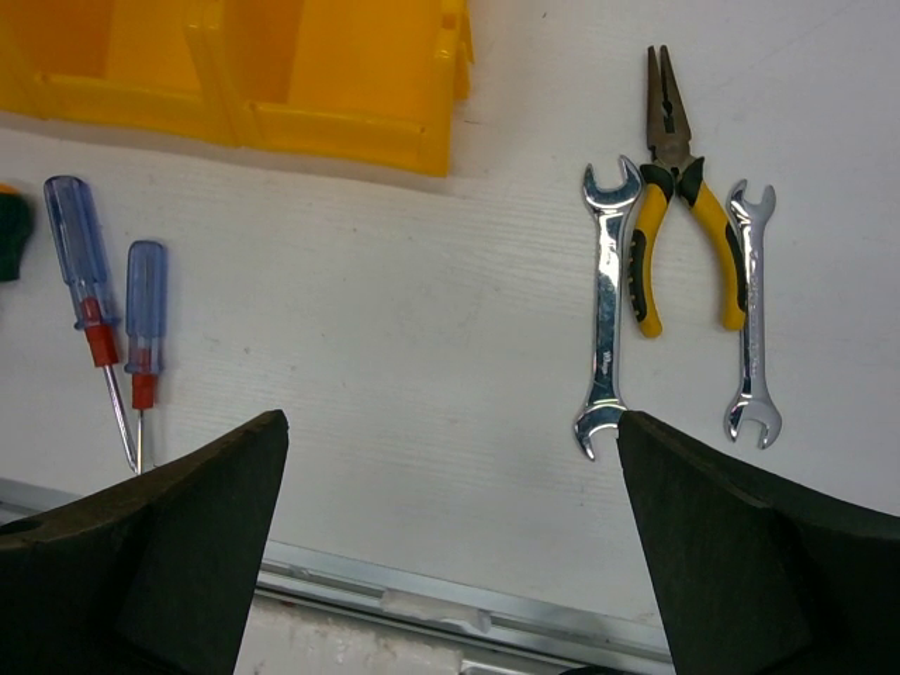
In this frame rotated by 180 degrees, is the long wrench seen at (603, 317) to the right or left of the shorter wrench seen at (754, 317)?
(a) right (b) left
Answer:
a
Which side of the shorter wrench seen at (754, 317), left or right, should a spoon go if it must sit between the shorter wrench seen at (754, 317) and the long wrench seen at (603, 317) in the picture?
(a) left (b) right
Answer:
a
